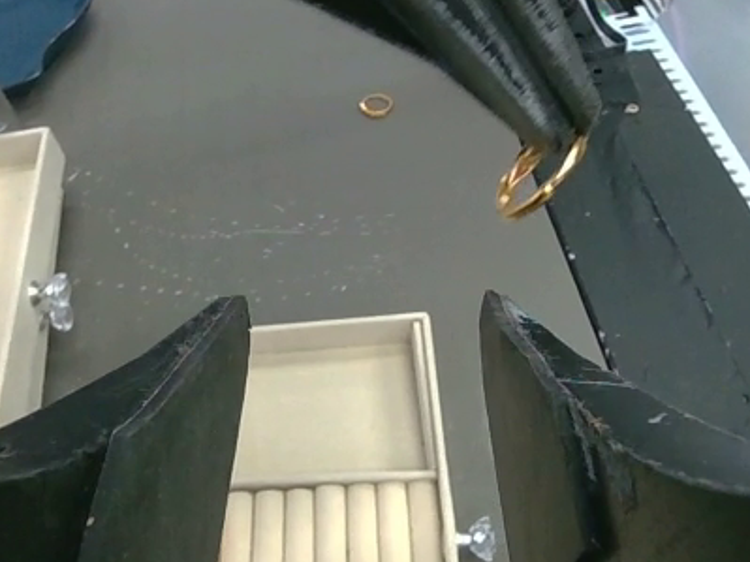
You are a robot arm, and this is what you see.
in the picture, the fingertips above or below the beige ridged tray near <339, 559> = above
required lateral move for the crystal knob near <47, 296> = left
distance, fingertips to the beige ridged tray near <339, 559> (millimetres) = 233
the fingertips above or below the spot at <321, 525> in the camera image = above
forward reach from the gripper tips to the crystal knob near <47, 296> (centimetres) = 14
